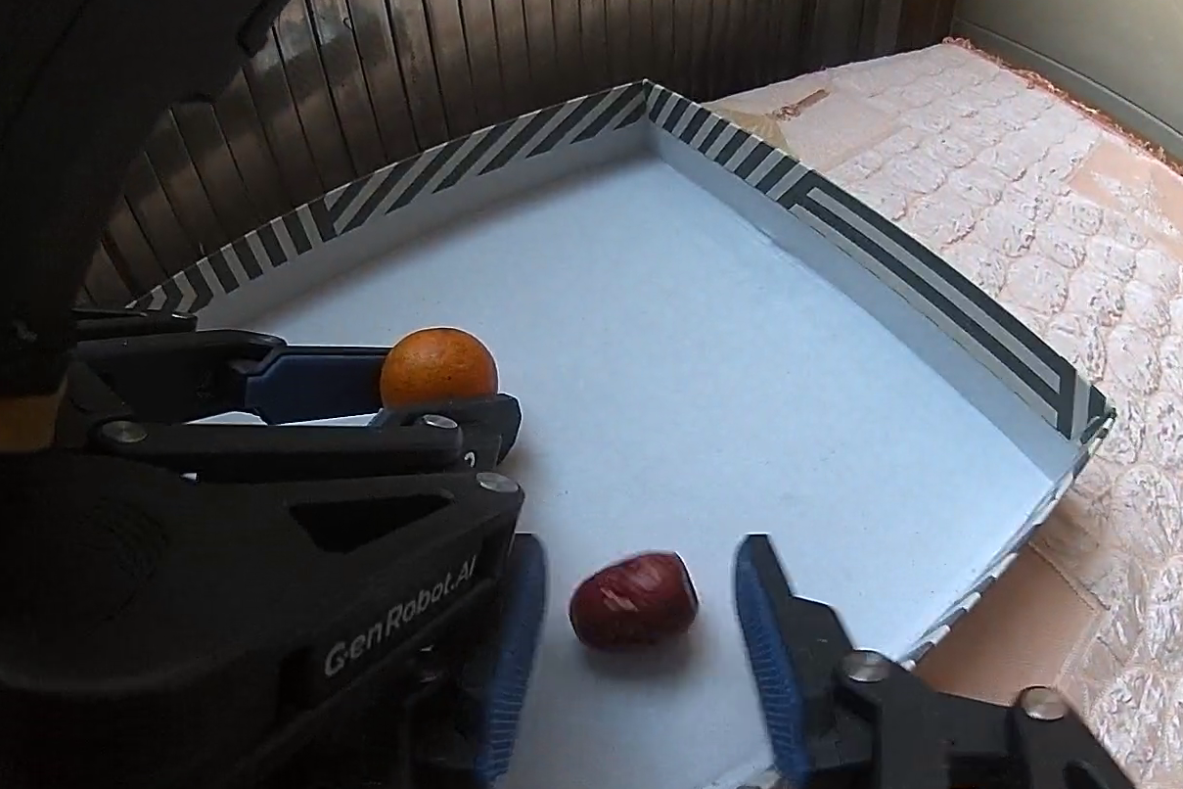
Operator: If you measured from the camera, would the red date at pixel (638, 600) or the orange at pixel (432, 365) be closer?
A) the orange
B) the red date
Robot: B
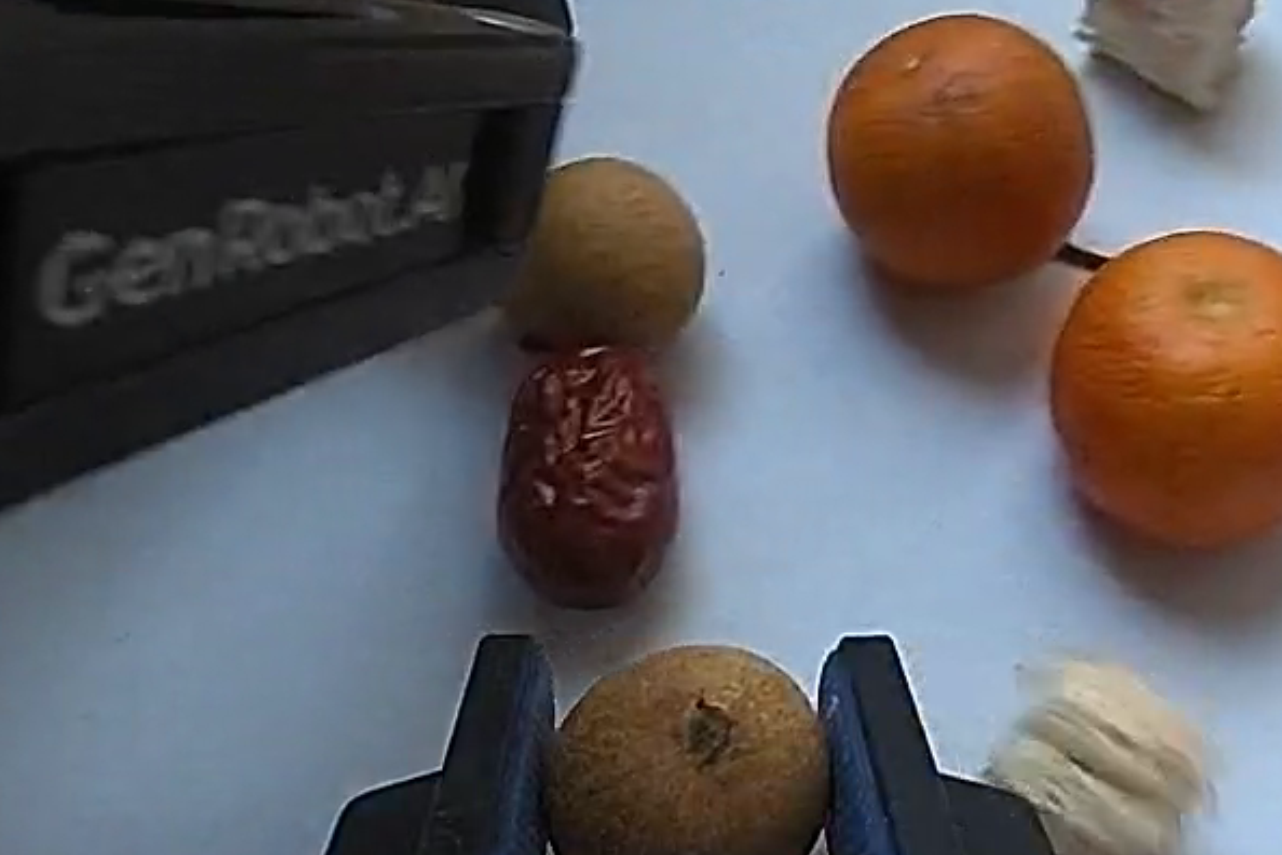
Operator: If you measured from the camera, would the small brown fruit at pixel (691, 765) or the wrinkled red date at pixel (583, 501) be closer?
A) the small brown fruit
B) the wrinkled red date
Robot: A
